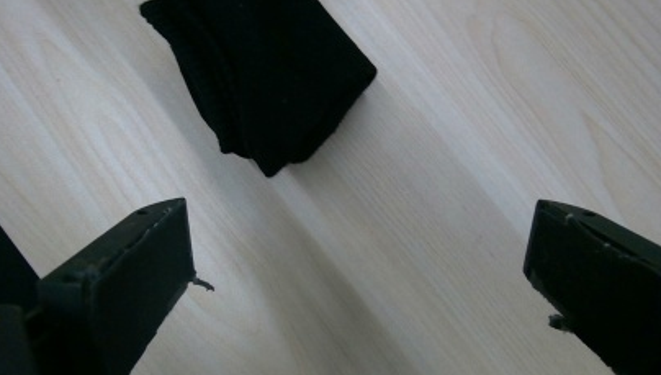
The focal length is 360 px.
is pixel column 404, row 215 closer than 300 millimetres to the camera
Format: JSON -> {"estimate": true}
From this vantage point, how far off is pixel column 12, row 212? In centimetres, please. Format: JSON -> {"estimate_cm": 16.1}
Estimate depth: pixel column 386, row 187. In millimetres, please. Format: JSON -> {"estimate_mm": 175}
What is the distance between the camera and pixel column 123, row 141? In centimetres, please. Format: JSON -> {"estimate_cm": 16.9}
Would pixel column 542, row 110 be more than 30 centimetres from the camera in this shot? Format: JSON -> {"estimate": false}
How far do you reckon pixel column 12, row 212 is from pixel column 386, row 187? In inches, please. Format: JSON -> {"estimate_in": 6.9}
